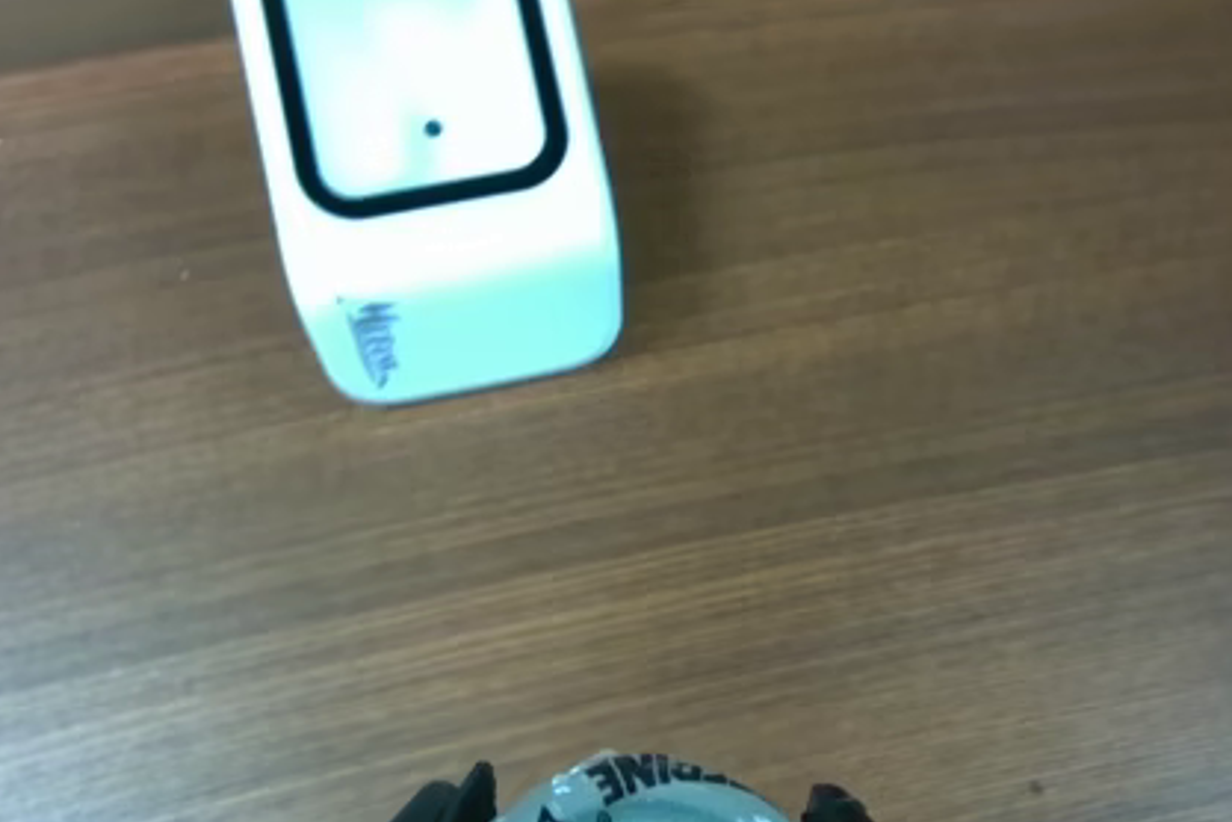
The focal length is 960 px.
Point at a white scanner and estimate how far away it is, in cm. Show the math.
Location: (406, 42)
Endpoints: (270, 186), (595, 123)
Apparent size = √((595 − 270)² + (186 − 123)²) = 331 px
Real size ≈ 8.8 cm
Distance from the camera = focal length × real size / apparent size = 960 × 8.8 / 331 = 25.5 cm
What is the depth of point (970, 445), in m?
0.302
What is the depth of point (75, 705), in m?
0.268
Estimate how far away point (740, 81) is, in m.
0.358
